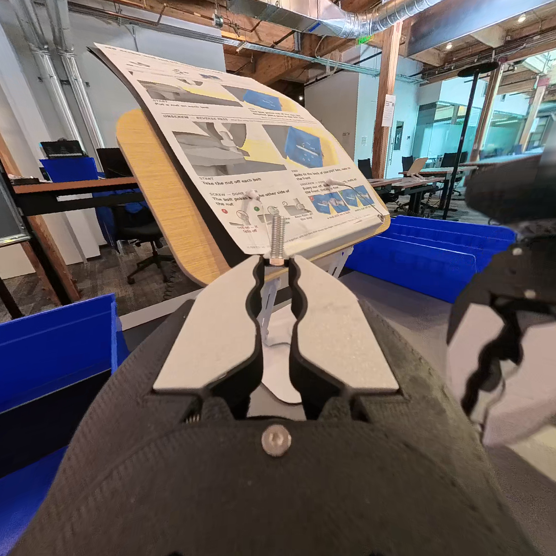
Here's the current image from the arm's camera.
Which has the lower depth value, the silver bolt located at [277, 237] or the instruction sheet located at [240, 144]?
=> The silver bolt
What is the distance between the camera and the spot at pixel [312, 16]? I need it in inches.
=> Approximately 115.7 in
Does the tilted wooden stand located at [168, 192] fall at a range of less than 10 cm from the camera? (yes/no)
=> No
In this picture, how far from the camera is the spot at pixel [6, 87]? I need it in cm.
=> Approximately 239.1 cm
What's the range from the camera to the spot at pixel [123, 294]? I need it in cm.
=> Approximately 224.6 cm
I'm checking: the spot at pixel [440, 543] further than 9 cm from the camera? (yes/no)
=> No
